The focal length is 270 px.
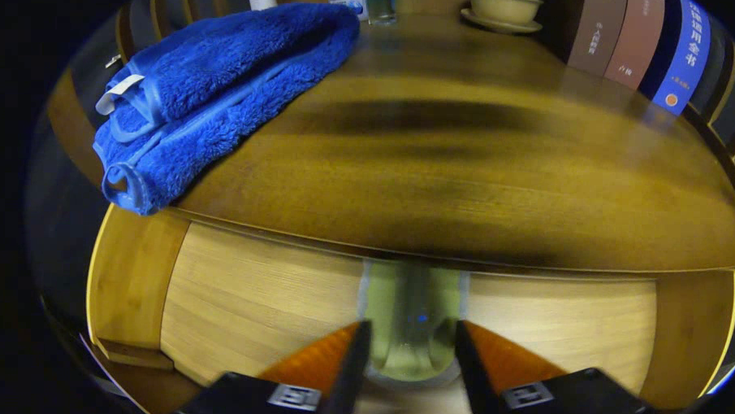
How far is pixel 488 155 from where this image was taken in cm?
9.5

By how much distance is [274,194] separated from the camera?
101mm

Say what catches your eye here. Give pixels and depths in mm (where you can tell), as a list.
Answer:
- drawer (253, 302)
- saucer (505, 25): 172 mm
- wooden countertop (456, 180): 91 mm
- folded blue towel (221, 91): 107 mm

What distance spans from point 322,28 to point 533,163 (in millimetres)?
154

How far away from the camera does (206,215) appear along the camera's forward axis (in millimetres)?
101

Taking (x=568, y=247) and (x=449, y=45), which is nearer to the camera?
(x=568, y=247)

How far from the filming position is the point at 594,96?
115 millimetres

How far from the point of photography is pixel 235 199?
10.3cm

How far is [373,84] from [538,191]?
0.108 m

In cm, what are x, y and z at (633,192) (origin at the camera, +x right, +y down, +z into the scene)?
(11.5, -0.9, 7.2)

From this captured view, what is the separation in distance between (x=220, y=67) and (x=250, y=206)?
8.3 cm

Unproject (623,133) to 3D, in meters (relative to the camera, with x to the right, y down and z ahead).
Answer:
(0.142, -0.052, 0.093)

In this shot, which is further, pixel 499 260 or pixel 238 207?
pixel 238 207

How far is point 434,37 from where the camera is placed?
0.180m

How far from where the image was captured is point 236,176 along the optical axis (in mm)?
111

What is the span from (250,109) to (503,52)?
0.185 m

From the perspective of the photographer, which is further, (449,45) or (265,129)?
(449,45)

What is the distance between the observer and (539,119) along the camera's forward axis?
0.104 metres
